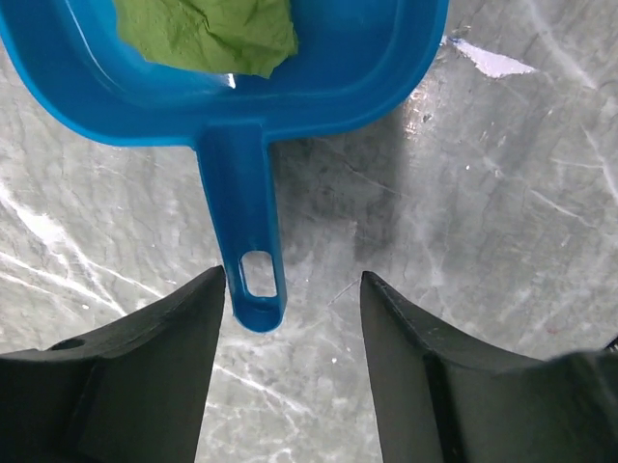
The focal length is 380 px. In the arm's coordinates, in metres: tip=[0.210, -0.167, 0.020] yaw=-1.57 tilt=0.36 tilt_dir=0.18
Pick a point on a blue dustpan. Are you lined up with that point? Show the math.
Blue dustpan: at (368, 50)
Where the gripper would land: (296, 259)
Gap right in the image ~ 0.023 m
Gap up in the image ~ 0.081 m
Image right, in the arm's axes = (cos(yaw), sin(yaw)) = (cos(-1.57), sin(-1.57)) = (0.001, -1.000)
Image up, in the arm's axes = (-sin(yaw), cos(yaw)) = (1.000, 0.001)
Move = gap right * image right + gap up * image up = 0.023 * (0.001, -1.000) + 0.081 * (1.000, 0.001) = (0.081, -0.023) m
New position = tip + move = (0.210, -0.167) + (0.081, -0.023) = (0.291, -0.190) m
Distance to move = sqrt(0.081**2 + (-0.023)**2) = 0.084 m
Lined up (within 0.02 m)? 0.084 >= 0.02, so no
